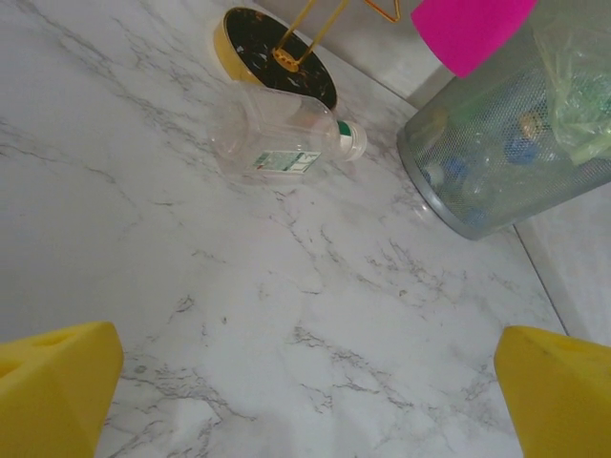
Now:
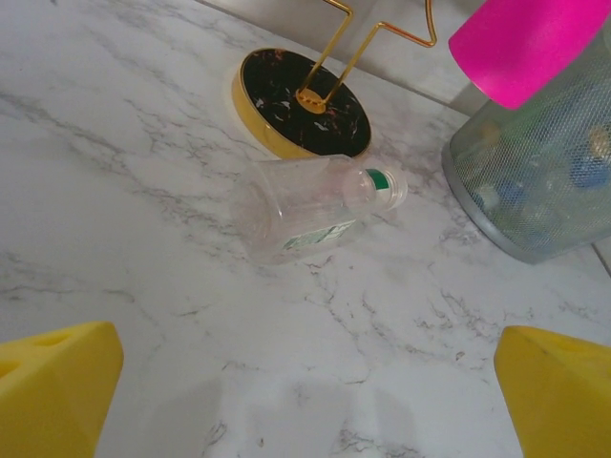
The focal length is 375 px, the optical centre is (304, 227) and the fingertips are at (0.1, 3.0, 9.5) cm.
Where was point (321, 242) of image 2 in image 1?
[288, 171]
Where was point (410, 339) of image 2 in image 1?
[360, 270]
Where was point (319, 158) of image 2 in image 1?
[292, 95]
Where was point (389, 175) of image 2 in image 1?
[353, 128]
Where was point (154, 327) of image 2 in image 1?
[131, 208]
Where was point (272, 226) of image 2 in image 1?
[247, 140]
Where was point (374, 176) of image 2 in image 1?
[340, 123]
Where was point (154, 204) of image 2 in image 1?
[136, 110]
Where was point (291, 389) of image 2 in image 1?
[254, 285]
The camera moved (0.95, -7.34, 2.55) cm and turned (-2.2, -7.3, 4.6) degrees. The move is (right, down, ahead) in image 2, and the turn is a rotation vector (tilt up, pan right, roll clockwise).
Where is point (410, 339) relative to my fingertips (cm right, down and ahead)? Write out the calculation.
In image 1: (360, 270)
Lens distortion: small
Corrected for the turn = (360, 270) rotated by (2.2, 7.3, -4.6) degrees = (413, 250)
Shift in y = 250 - 339 = -89 px
Pixels from centre = 250 - 227 = 23 px
Depth = (focal length * move down - pixels from centre * move ahead) / shift = (375 * (-7.34) - 23 * 2.55) / (-89) = (-2752.5 - 58.65) / (-89) = -2811.15 / (-89) = 31.6 cm
Right of the camera = (x - centre x) * depth / focal length = (410 - 304) * 31.6 / 375 = 8.9 cm
Down from the camera = (y - centre y) * depth / focal length = (339 - 227) * 31.6 / 375 = 9.4 cm
Offset = (right, down, depth) - fingertips = (8.9, 9.4, 31.6) - (0.1, 3.0, 9.5) = (8.8, 6.4, 22.1) cm
Between the fingers? no
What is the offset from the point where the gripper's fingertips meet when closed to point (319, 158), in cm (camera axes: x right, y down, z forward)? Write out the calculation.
In image 1: (292, 95)
Lens distortion: small
Corrected for the turn = (292, 95) rotated by (2.2, 7.3, -4.6) degrees = (329, 78)
Shift in y = 78 - 158 = -80 px
Pixels from centre = 78 - 227 = -149 px
Depth = (focal length * move down - pixels from centre * move ahead) / shift = (375 * (-7.34) - (-149) * 2.55) / (-80) = (-2752.5 - (-379.95)) / (-80) = -2372.55 / (-80) = 29.7 cm
Right of the camera = (x - centre x) * depth / focal length = (319 - 304) * 29.7 / 375 = 1.2 cm
Down from the camera = (y - centre y) * depth / focal length = (158 - 227) * 29.7 / 375 = -5.5 cm
Offset = (right, down, depth) - fingertips = (1.2, -5.5, 29.7) - (0.1, 3.0, 9.5) = (1.1, -8.5, 20.2) cm
Between the fingers? no
